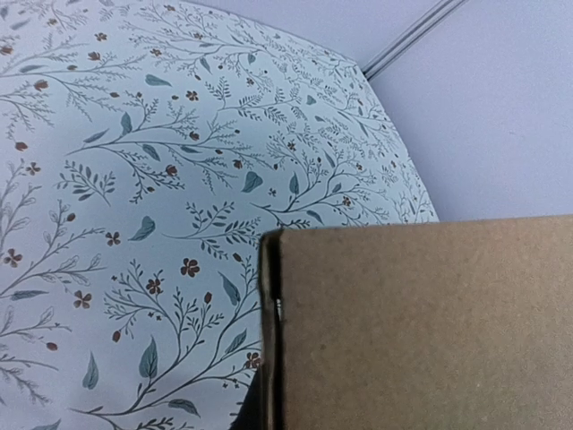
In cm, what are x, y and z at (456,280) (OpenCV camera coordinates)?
(3.2, 1.3, 5.0)

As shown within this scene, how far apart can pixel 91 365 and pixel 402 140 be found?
0.749 metres

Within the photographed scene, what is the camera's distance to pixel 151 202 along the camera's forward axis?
0.812 feet

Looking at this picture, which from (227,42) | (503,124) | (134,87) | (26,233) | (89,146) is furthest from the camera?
(503,124)

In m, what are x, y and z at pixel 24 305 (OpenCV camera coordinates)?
(-0.180, 0.066, 0.152)

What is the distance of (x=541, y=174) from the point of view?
462 mm

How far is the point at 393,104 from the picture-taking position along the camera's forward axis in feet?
2.356

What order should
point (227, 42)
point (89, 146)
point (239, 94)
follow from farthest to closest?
point (227, 42) > point (239, 94) > point (89, 146)

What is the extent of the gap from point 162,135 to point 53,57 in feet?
0.524

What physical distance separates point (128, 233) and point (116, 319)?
0.228 feet

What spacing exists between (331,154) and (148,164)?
0.884ft

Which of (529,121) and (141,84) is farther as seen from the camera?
(529,121)

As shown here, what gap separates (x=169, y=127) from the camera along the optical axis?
0.953 ft

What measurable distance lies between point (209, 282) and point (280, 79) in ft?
1.123

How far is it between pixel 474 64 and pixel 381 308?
0.734 metres

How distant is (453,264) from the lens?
0.167ft

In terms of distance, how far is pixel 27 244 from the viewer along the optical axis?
16.9 cm

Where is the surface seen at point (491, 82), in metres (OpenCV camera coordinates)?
(0.454, -0.278, 0.520)

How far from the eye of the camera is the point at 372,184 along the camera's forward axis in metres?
0.475

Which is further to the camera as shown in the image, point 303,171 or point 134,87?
point 303,171

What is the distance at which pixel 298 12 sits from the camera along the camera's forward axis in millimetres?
515

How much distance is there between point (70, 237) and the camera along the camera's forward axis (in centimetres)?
19.3

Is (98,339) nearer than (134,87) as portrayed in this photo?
Yes
